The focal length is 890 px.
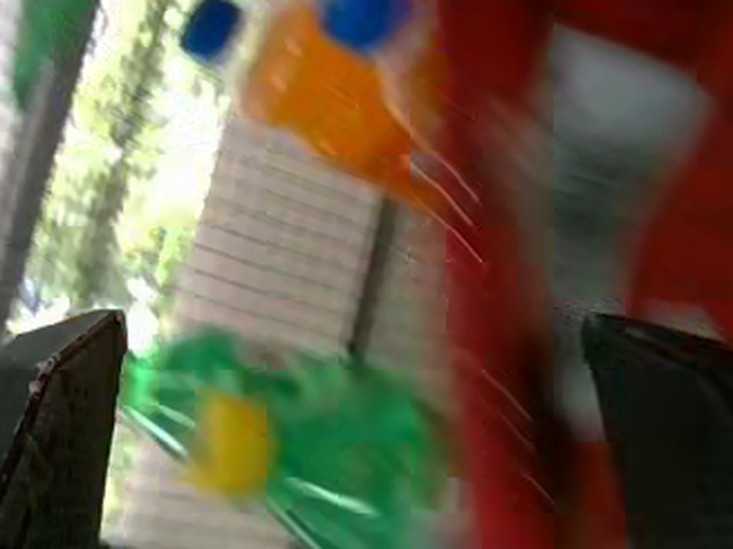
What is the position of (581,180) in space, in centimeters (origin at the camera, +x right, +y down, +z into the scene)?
(2.6, -1.2, 11.4)

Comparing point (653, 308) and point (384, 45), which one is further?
point (384, 45)

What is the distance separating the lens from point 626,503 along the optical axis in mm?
99

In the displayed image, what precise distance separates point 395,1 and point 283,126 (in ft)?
0.421

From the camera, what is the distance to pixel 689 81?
0.114m

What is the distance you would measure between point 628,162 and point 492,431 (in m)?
0.038

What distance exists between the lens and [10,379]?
74 millimetres

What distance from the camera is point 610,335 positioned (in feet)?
0.322

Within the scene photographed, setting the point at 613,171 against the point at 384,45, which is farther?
the point at 384,45

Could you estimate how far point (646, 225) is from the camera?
0.382 feet

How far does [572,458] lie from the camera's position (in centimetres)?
10.8

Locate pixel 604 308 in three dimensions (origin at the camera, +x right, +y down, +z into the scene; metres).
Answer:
(0.030, 0.004, 0.115)

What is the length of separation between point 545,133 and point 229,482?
0.186 m

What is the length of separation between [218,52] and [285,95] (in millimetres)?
34

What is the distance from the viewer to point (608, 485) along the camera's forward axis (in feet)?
0.354

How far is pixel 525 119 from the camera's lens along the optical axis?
0.355 feet

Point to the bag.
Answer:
(669,61)
